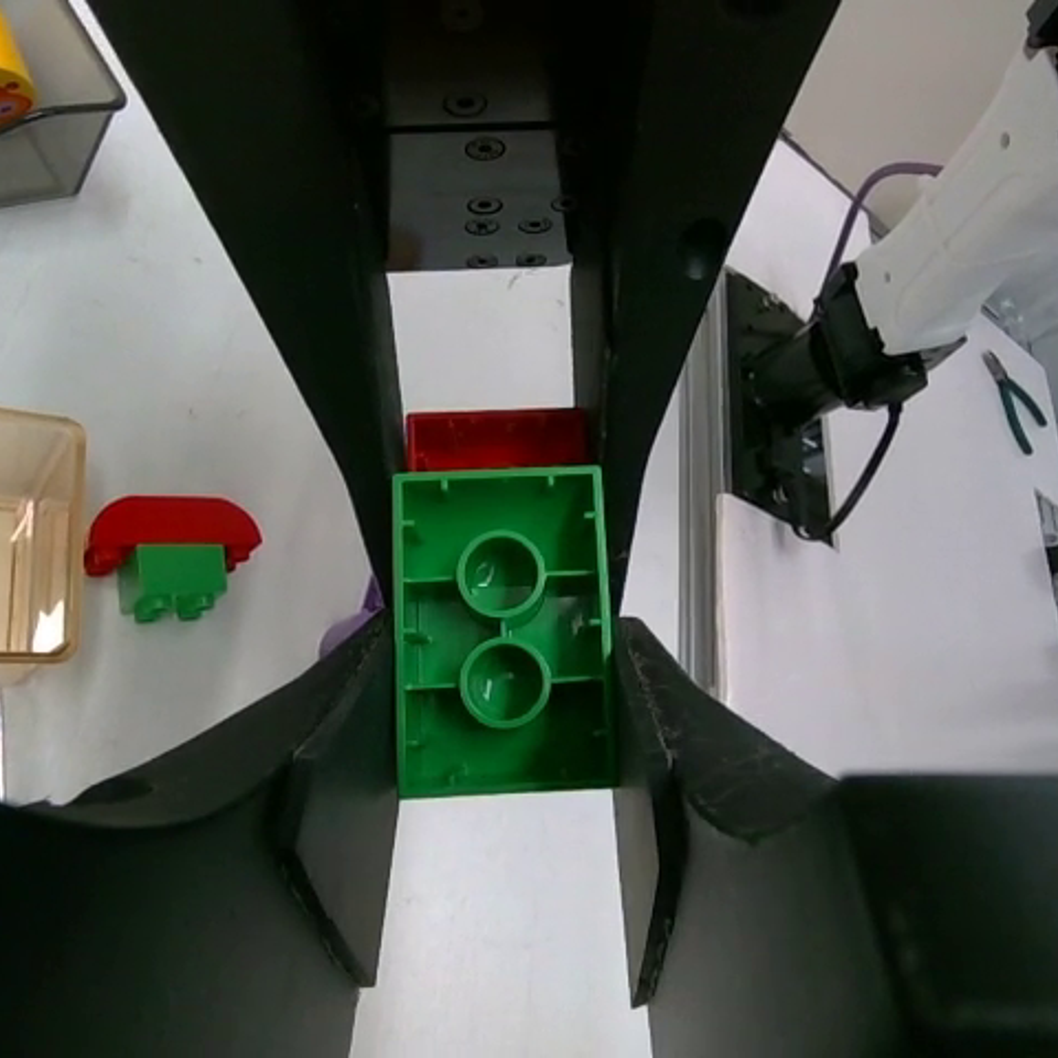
Taking the red lego at (x=133, y=519) as the reference, is the green brick at (x=501, y=549) farther or closer from the camera's point of view?

Closer.

Hey, quick question: would the green brick at (x=501, y=549) be too wide for the gripper if the fingers open to 8 cm?

No.

Versus the red lego at (x=133, y=519), is the green brick at (x=501, y=549) further right or further left in the image?

Right.

